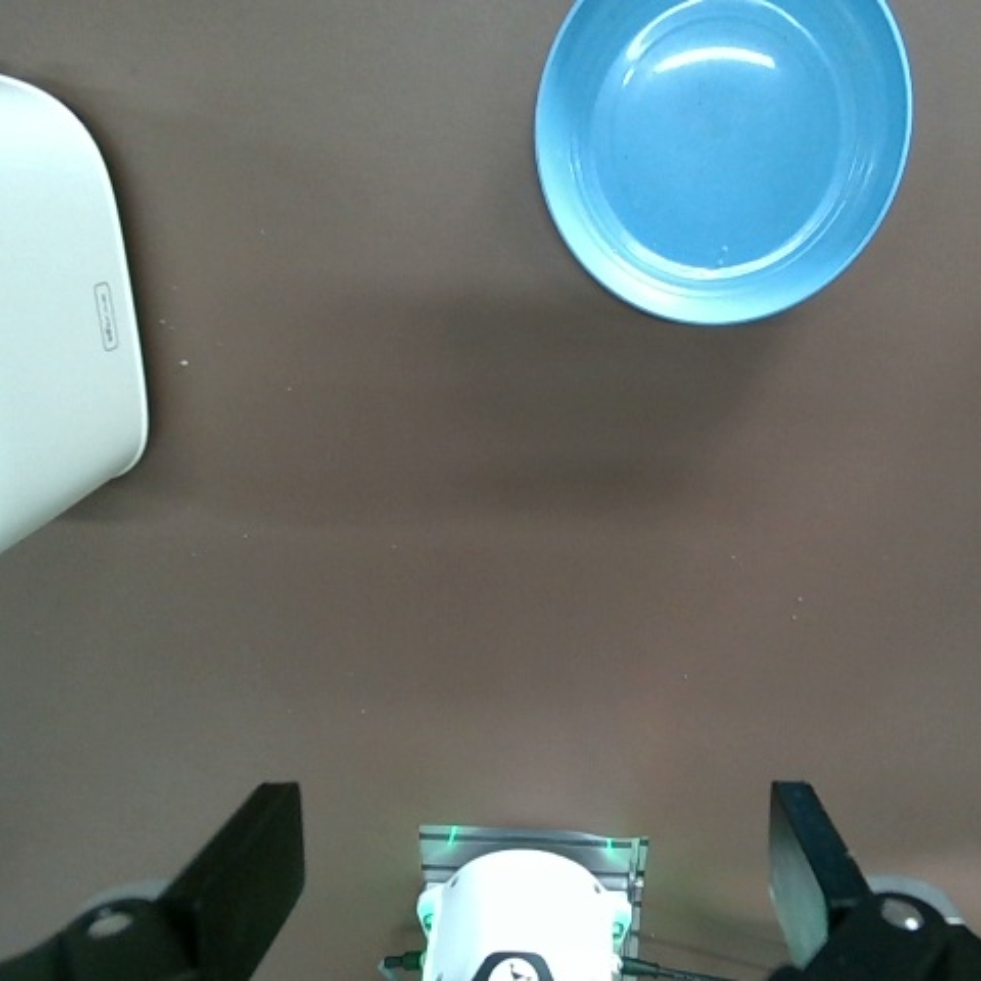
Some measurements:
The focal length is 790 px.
Prompt: You're trying to reach the empty blue plate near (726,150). Move left or right?
Response: right

Prompt: The gripper needs to line up with the toaster; what side-to-side move does that take in inches? Digits only. Count right as positive.
Response: -10.3

Prompt: Forward gap along the gripper's pointing direction between gripper tips and the toaster in inches? Digits only.
Response: 8.5

Prompt: Determine the axial distance between the fingertips and the empty blue plate. Measure in inches. Digits only.
Response: 11.6

Prompt: In the wrist-mounted camera's picture, how far above or below the tool's aim does the empty blue plate appear in inches? Digits only. Count up as positive.
Response: 9.1

